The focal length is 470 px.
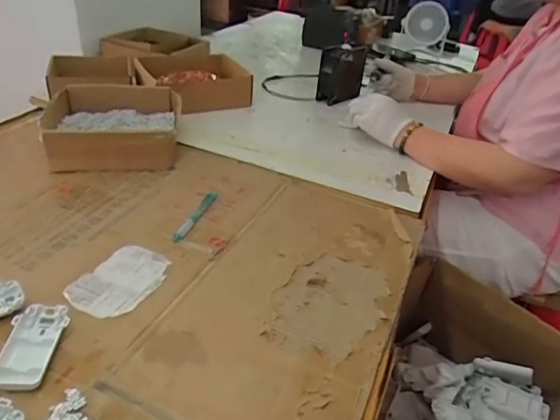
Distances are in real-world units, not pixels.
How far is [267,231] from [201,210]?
10.0 centimetres

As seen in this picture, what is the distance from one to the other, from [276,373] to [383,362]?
11.9 cm

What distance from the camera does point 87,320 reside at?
19.65 inches

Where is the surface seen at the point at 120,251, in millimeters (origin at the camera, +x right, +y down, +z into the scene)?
(-200, 52, 588)

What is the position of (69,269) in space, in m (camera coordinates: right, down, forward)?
(-0.253, 0.071, 0.564)

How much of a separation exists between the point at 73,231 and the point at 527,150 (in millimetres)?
666

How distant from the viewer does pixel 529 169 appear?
73.0 cm

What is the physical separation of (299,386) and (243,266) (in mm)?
181

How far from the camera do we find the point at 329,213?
709 millimetres

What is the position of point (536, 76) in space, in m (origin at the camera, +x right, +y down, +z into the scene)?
(0.401, -0.209, 0.734)

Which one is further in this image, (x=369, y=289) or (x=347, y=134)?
(x=347, y=134)

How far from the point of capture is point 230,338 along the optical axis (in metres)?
0.496

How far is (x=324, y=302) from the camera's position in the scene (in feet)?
1.827

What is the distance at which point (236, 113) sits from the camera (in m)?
0.935

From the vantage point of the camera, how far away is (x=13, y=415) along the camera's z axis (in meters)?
0.388

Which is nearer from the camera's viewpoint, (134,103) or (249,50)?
(134,103)

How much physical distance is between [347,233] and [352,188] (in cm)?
9.5

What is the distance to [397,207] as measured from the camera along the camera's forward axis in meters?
0.717

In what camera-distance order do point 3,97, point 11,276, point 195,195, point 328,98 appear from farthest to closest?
point 3,97 > point 328,98 > point 195,195 > point 11,276

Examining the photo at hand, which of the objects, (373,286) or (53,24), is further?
(53,24)

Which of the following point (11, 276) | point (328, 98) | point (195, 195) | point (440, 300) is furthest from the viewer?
point (328, 98)

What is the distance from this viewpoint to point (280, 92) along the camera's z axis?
41.42 inches

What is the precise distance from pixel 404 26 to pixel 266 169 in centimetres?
89.7
